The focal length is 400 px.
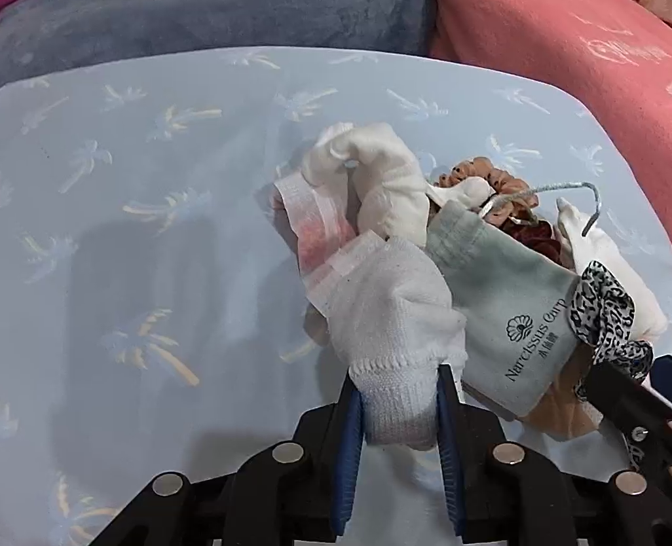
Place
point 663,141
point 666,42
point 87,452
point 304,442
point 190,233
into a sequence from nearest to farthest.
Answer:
point 304,442
point 87,452
point 190,233
point 663,141
point 666,42

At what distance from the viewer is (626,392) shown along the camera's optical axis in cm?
11.0

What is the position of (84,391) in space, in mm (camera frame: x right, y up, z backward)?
(-131, -58, -171)

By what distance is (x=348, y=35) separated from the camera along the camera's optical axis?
1.767 ft

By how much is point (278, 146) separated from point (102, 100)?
18.1 cm

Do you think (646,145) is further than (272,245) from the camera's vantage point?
Yes

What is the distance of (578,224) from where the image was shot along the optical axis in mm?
195

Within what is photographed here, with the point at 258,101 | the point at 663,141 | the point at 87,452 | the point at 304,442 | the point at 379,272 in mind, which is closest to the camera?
the point at 304,442

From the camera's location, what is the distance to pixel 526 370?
0.544 feet

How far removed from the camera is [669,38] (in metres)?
0.51

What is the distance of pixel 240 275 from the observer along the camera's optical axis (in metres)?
0.21

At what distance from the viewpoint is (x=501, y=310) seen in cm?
18.0

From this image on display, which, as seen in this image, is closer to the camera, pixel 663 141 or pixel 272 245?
pixel 272 245

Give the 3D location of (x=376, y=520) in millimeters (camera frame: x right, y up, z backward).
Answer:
(14, -109, -153)

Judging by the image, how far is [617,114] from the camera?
1.149 ft

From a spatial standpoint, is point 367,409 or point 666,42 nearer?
point 367,409

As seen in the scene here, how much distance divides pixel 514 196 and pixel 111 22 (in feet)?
1.59

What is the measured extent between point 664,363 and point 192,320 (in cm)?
23.2

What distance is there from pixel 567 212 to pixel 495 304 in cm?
7.4

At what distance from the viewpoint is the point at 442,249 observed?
0.612ft

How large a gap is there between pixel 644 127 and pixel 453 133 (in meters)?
0.26

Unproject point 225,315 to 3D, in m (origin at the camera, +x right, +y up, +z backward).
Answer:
(-0.056, -0.021, -0.198)

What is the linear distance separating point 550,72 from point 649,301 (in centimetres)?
37.1
